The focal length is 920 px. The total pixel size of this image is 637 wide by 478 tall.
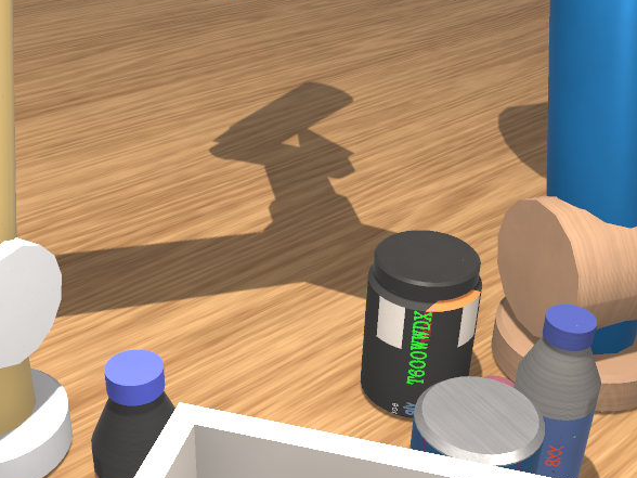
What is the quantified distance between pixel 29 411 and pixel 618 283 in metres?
0.413

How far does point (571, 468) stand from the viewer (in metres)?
0.577

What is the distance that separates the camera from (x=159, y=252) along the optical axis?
866mm

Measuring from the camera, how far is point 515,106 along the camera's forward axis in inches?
47.85

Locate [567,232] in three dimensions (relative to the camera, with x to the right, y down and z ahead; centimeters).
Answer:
(17.3, -0.4, 63.5)

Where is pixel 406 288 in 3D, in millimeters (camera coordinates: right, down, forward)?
(60, 34, 620)

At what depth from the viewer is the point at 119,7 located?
1.537 metres

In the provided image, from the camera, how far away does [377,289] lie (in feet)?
2.096

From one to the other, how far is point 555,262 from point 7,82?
38.4 centimetres

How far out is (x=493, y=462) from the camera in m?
0.488

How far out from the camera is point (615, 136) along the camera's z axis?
62.9 cm

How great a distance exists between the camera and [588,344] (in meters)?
0.541

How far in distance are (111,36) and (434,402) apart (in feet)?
3.419

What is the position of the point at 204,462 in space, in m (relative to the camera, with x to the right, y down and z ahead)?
(-0.053, 0.103, 0.424)

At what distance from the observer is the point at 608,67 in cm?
61.6
